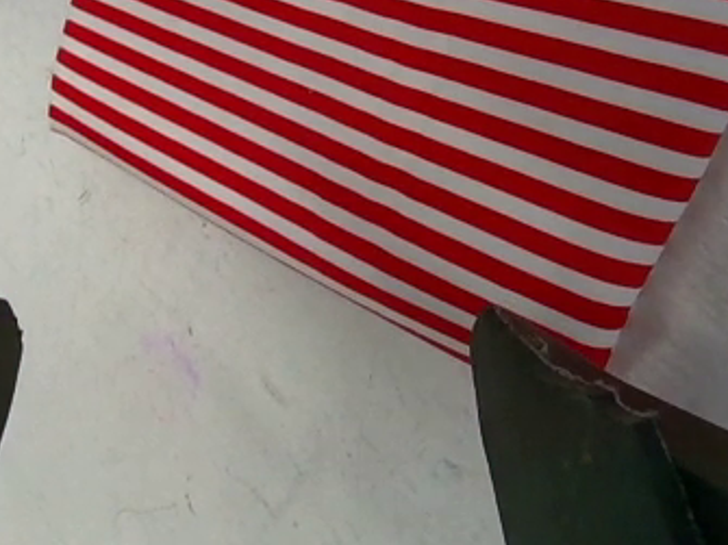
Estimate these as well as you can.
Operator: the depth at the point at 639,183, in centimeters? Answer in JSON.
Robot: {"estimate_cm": 17.6}
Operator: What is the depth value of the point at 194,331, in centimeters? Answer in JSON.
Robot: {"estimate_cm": 27.2}
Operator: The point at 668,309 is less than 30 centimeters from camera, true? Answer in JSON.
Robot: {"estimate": true}
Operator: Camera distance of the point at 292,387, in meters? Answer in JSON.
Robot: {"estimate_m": 0.253}
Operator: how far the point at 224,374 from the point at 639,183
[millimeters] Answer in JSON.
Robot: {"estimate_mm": 143}
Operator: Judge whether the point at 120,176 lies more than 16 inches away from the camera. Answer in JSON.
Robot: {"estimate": false}
